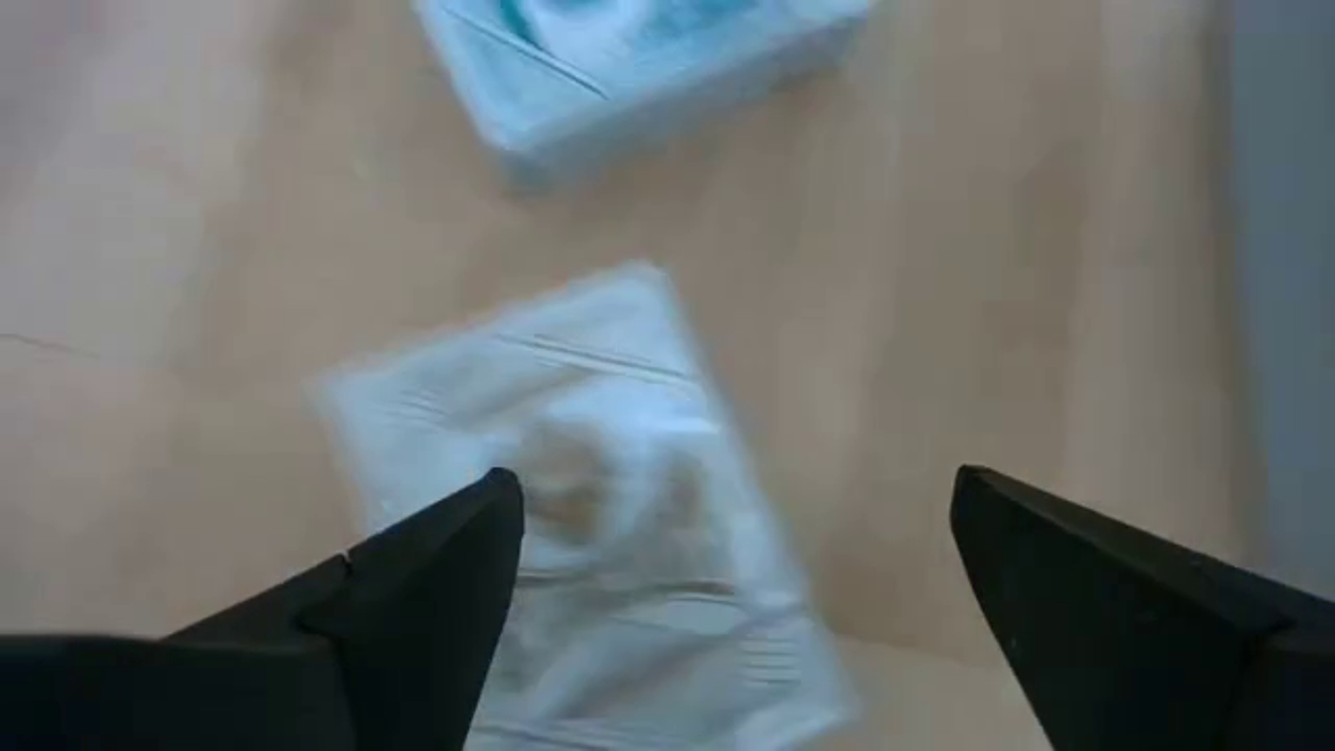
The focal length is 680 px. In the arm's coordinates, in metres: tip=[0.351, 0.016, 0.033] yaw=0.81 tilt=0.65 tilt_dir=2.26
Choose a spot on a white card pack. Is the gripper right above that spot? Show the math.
White card pack: at (605, 503)
Going straight down, the gripper lands at: (714, 510)
Offset right in the picture: about -0.021 m
Offset up in the picture: about 0.001 m
Picture right, in the arm's axes = (cos(yaw), sin(yaw)) = (cos(0.81), sin(0.81)) = (0.689, 0.724)
Picture up, in the arm's axes = (-sin(yaw), cos(yaw)) = (-0.724, 0.689)
Move = offset right * picture right + offset up * picture up = -0.021 * (0.689, 0.724) + 0.001 * (-0.724, 0.689) = (-0.015, -0.015) m
Goal = tip + move = (0.351, 0.016) + (-0.015, -0.015) = (0.336, 0.001) m
Distance to move = sqrt((-0.015)^2 + (-0.015)^2) = 0.021 m
Lined up (within 0.02 m)? 0.021 >= 0.02, so no
